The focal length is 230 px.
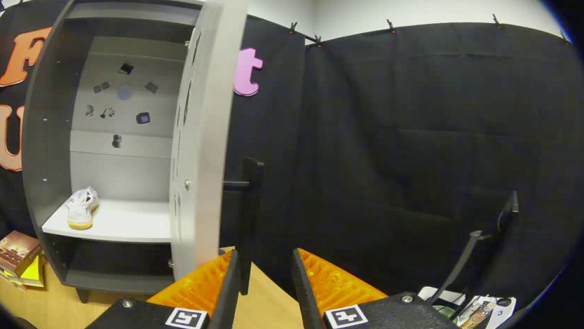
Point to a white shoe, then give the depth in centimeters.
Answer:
(82,207), 33.6 centimeters

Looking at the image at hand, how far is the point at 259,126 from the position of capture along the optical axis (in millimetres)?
1106

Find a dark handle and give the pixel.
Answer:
(247, 205)

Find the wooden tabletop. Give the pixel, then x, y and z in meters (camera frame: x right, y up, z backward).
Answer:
[261, 324], at (-0.076, -0.567, -0.538)

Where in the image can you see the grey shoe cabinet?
(50, 128)

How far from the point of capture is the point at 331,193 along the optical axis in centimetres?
114.2

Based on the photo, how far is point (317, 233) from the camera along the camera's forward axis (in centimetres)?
118.9

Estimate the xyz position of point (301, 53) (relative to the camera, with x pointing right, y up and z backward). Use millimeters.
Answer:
(71, 721, -1172)

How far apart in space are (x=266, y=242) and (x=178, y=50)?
1174 mm

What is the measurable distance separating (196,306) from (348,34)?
1.826 meters

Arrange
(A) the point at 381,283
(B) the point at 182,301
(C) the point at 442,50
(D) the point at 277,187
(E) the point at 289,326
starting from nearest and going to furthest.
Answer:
(B) the point at 182,301 → (E) the point at 289,326 → (C) the point at 442,50 → (A) the point at 381,283 → (D) the point at 277,187

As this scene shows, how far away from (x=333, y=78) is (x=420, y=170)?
0.688 meters

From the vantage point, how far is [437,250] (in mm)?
762

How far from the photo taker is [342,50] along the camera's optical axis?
3.528 ft

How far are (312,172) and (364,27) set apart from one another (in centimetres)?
122.9

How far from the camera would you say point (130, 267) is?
0.483 metres

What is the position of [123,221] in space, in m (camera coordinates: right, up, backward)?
(-0.405, -0.166, -0.436)

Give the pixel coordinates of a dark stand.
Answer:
(478, 246)

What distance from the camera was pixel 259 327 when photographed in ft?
1.698

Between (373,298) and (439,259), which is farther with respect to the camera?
(439,259)

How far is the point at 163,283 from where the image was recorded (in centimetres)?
47.3

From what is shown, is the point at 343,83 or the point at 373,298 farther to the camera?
the point at 343,83
